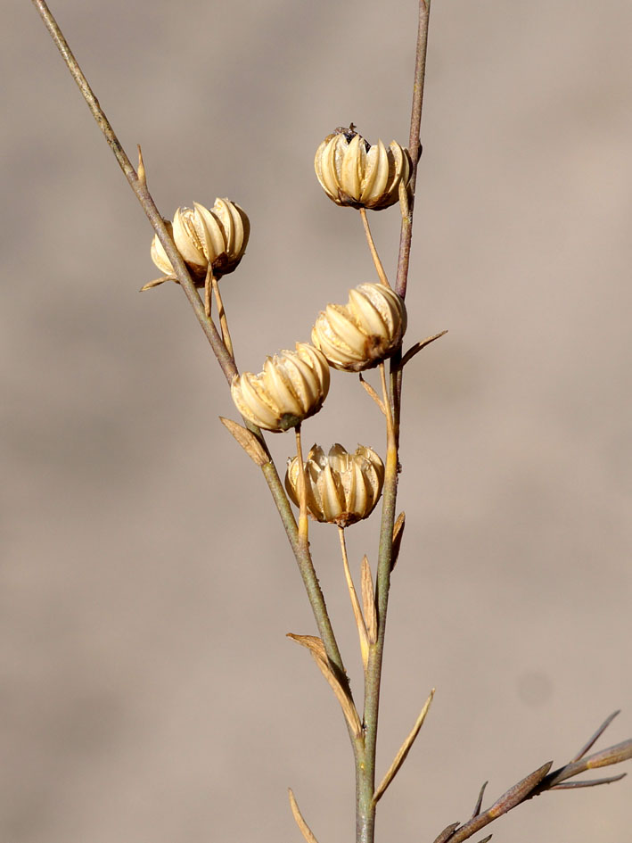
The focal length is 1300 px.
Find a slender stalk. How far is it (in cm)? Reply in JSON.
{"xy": [393, 468], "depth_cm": 7.9}
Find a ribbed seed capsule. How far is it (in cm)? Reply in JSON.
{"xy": [339, 483], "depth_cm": 8.1}
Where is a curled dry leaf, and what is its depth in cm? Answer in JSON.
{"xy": [331, 679], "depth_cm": 7.9}
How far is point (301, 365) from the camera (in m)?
0.08
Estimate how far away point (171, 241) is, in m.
0.08
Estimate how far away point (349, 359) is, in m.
0.08
